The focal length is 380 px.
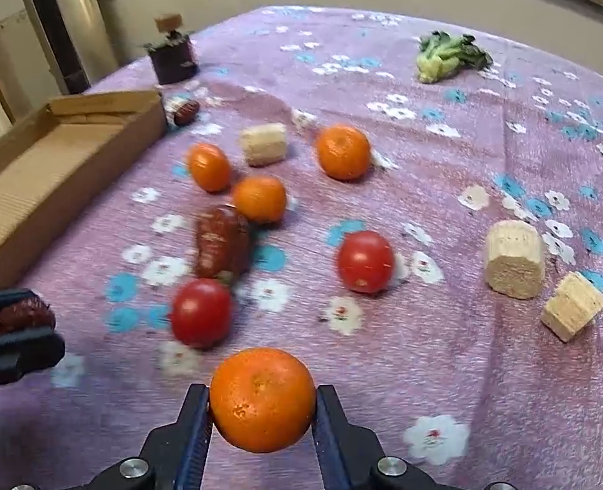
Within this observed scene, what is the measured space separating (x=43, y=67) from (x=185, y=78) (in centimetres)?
196.5

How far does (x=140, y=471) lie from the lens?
6.4 centimetres

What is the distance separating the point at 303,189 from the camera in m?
0.249

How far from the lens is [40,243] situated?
23.1cm

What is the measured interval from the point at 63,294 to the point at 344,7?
139.0 centimetres

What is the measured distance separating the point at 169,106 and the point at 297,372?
361mm

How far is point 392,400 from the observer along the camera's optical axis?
149 millimetres

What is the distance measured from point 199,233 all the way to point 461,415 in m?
0.156

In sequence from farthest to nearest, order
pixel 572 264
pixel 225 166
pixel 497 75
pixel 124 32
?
pixel 124 32, pixel 497 75, pixel 225 166, pixel 572 264

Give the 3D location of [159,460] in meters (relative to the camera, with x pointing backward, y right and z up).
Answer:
(-0.071, -0.031, -0.048)

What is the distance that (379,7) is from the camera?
3.749ft

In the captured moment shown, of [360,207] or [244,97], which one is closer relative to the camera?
[360,207]

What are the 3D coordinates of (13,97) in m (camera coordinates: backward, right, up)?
(-1.580, -1.560, 0.908)

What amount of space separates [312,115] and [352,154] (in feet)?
0.267

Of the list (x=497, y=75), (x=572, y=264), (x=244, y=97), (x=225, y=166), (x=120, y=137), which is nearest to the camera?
(x=572, y=264)

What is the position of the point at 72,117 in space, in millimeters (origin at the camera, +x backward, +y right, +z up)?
(-382, -266, 163)

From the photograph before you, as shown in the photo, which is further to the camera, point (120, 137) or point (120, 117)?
point (120, 117)

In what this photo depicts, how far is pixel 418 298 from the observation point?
0.184 m

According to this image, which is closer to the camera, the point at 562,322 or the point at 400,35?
the point at 562,322

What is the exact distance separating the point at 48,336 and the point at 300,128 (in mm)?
241

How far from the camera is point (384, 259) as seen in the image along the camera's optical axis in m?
0.178

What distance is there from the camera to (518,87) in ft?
1.234

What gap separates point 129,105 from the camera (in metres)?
0.339
